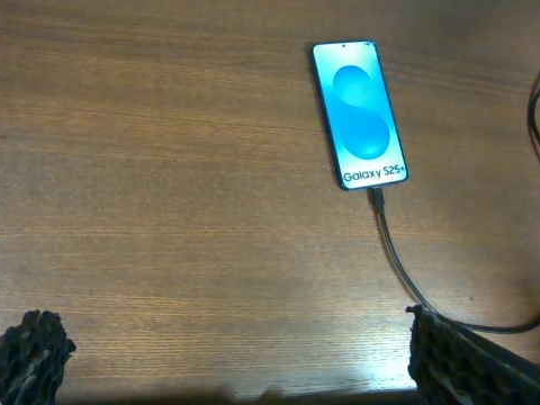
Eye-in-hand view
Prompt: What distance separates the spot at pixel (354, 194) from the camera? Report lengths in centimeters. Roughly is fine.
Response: The camera is 37 centimeters from the spot at pixel (354, 194).

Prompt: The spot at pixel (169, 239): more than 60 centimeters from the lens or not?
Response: No

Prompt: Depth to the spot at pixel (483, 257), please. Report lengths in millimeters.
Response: Roughly 403 millimeters from the viewpoint.

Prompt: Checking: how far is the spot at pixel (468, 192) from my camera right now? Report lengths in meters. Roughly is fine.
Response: 0.41 meters or so.

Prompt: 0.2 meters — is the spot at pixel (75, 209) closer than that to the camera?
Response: No

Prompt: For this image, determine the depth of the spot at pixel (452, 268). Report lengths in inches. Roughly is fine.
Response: Around 15 inches.

